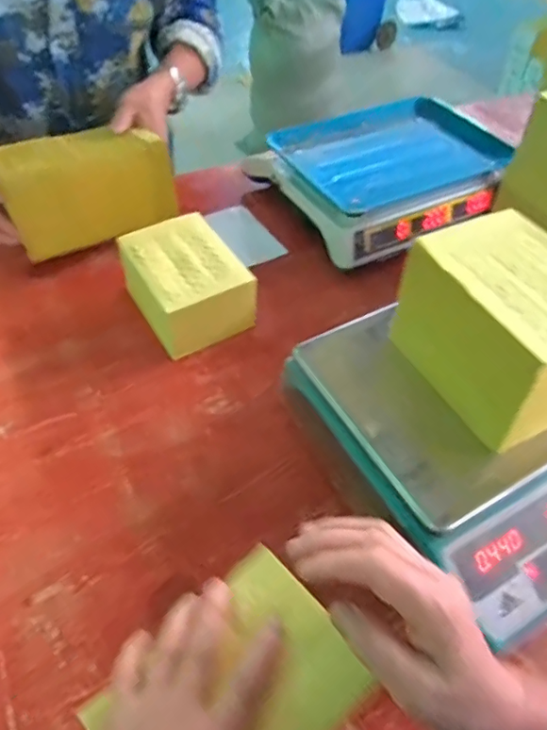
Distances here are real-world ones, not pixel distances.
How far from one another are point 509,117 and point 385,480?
91.6 cm

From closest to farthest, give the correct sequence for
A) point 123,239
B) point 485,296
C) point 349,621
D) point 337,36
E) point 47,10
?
point 349,621
point 485,296
point 123,239
point 47,10
point 337,36

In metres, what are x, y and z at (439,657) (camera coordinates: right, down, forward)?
(0.088, 0.155, 0.279)

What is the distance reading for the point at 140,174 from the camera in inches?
28.47

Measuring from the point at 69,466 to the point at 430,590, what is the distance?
0.405 meters

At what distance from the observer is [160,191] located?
0.743 m

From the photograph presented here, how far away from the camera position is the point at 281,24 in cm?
200.9

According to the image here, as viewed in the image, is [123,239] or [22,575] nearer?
[22,575]

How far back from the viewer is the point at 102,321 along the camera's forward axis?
699mm

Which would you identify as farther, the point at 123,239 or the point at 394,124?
the point at 394,124

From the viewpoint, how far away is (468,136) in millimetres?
807

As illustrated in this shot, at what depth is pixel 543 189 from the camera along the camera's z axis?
2.193ft

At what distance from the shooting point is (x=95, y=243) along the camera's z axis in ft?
2.386

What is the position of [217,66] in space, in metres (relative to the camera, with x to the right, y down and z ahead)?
(-0.096, -0.510, 0.899)

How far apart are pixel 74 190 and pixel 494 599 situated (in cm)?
65.7

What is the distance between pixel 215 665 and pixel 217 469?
24.0cm

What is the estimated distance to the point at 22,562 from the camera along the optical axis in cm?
49.6

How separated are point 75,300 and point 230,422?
11.65 inches

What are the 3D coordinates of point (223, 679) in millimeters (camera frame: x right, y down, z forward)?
(-32, 198, 331)

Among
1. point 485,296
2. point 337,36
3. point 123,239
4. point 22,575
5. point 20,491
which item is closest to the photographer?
point 485,296

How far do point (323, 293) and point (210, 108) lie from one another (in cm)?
184.4

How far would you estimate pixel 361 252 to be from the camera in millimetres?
737
